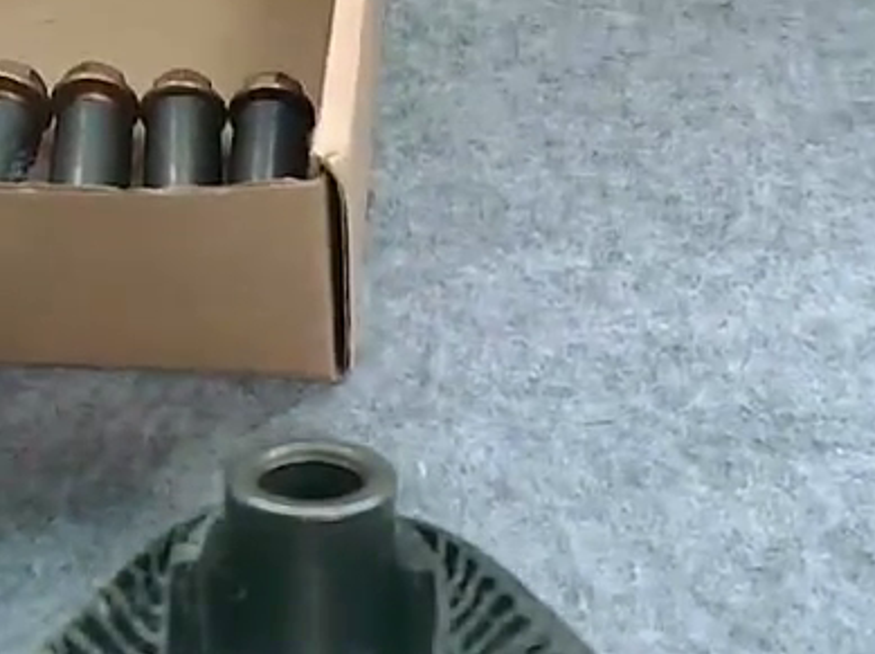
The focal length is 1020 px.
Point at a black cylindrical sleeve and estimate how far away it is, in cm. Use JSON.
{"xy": [304, 634], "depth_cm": 11.1}
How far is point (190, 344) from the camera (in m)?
0.203
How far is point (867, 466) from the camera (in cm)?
20.4
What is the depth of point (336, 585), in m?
0.110
